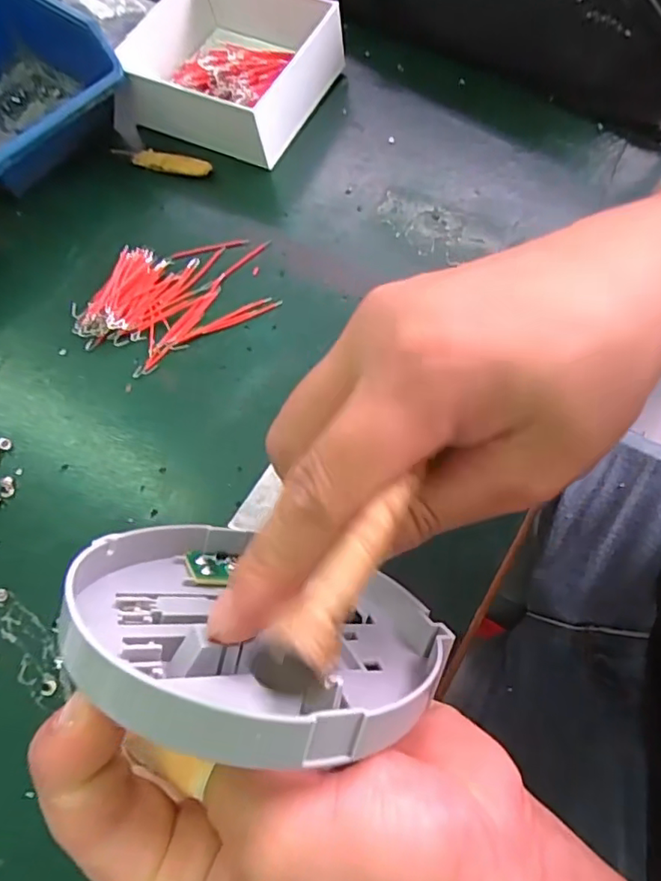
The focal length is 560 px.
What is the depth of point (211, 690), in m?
0.161
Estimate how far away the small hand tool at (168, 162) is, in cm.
35.8
